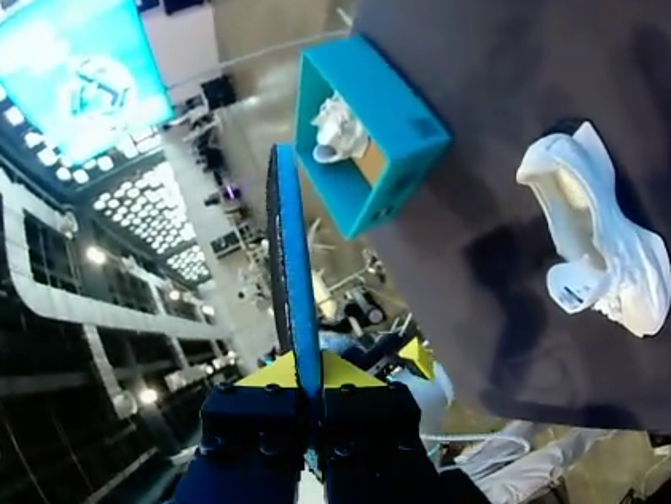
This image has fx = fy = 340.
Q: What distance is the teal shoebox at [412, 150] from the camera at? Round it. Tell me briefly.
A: Close to 20 inches.
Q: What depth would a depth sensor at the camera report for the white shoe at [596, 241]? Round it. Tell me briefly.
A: Maybe 10 inches.
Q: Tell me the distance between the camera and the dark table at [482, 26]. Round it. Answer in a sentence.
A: The camera is 14 inches from the dark table at [482, 26].
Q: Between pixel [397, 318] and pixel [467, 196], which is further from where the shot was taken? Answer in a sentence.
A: I think pixel [397, 318].
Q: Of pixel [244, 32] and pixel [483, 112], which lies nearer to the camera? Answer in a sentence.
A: It's pixel [483, 112].
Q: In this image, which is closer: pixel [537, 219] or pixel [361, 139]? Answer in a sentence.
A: Pixel [537, 219] is in front.
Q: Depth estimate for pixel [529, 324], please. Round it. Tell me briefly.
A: Depth: 22 inches.
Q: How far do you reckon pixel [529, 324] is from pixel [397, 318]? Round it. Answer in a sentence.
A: The distance is about 113 inches.
